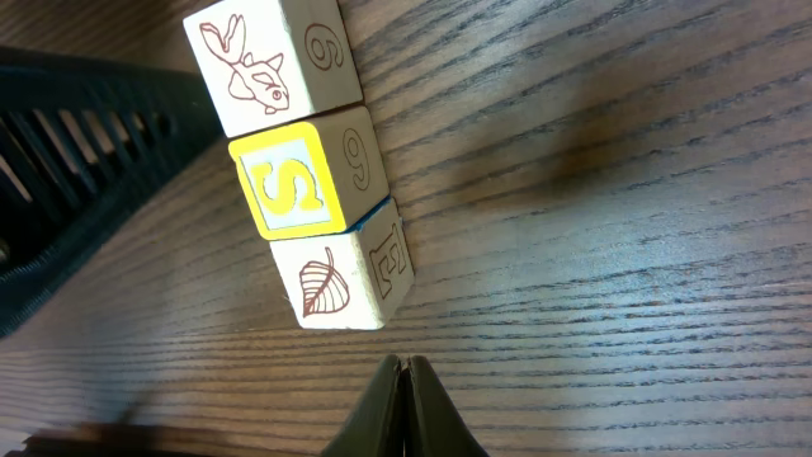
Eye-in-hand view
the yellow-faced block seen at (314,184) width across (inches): 1.6
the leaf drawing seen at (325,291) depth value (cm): 12.0
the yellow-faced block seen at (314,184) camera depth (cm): 10.8
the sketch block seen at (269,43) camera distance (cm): 9.9
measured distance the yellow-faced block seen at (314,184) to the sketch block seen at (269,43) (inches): 1.4
